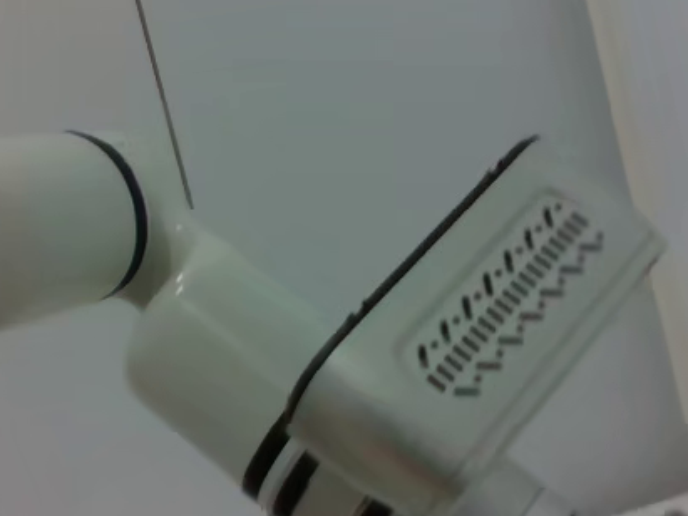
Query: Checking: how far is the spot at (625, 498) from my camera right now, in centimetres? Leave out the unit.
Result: 88.4
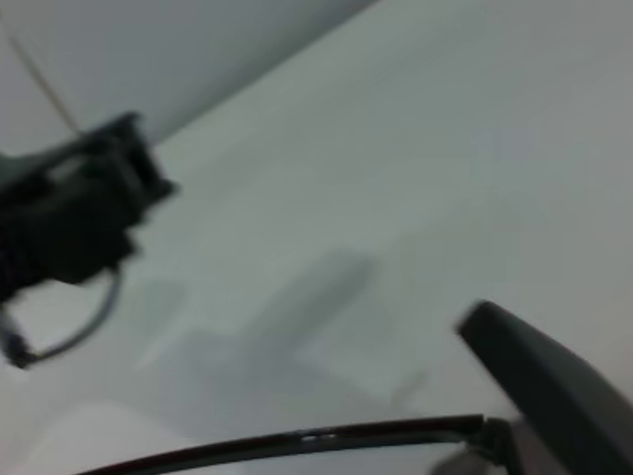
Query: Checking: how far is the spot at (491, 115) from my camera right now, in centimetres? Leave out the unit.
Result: 63.5
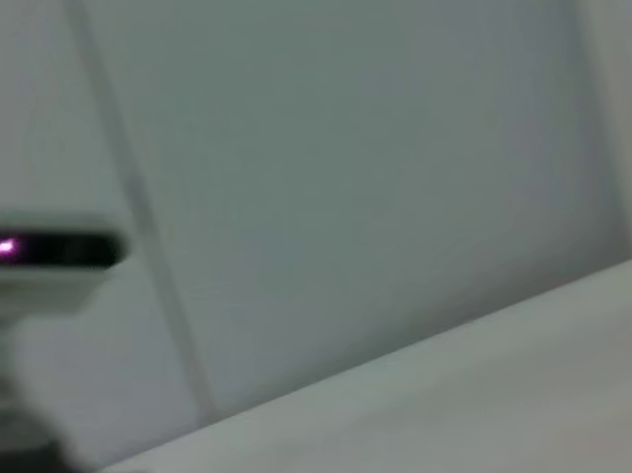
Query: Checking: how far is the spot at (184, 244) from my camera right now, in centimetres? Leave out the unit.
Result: 79.5
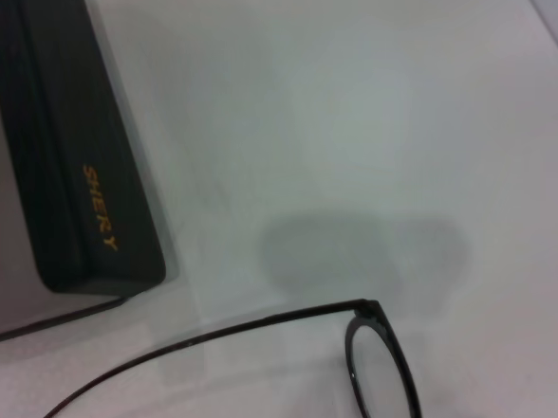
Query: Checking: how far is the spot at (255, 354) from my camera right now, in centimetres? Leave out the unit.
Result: 25.2
